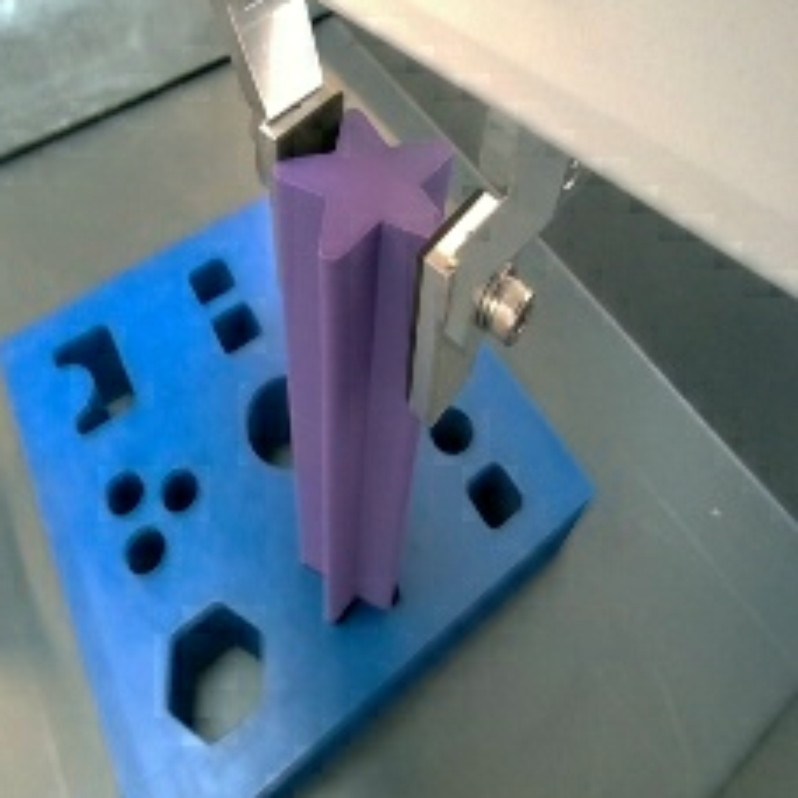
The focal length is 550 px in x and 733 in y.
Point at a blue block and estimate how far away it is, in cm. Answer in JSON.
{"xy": [155, 372], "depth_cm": 29.0}
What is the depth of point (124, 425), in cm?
27.6
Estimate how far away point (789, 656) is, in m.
0.278
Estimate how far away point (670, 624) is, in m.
0.284
